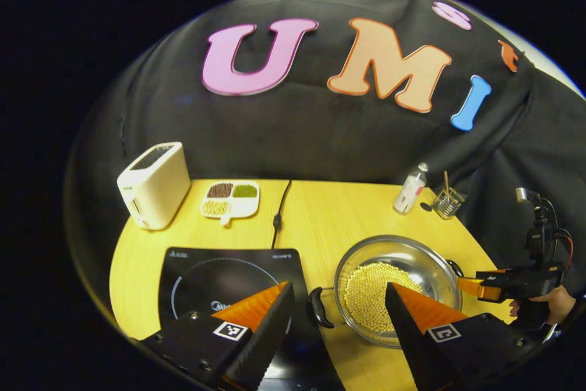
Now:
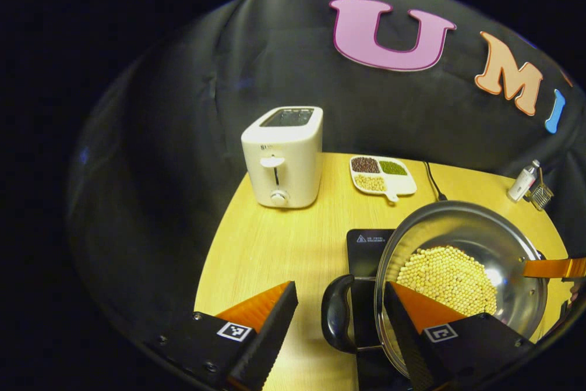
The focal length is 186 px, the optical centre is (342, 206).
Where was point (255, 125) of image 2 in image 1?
[128, 169]
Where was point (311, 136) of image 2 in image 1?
[148, 177]
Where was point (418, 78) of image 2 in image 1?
[270, 96]
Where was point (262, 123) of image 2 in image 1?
[133, 166]
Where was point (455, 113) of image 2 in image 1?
[314, 125]
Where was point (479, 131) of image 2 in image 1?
[352, 140]
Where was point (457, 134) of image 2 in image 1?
[323, 148]
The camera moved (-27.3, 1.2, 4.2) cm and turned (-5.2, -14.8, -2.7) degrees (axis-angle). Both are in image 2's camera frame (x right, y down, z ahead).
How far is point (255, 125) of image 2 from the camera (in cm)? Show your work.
Same point in image 1: (128, 169)
Lens distortion: too large to triangulate
Depth by eye ≈ 24.9 cm
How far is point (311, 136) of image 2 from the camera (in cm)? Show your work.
Same point in image 1: (148, 177)
Lens distortion: too large to triangulate
Depth by eye ≈ 24.6 cm
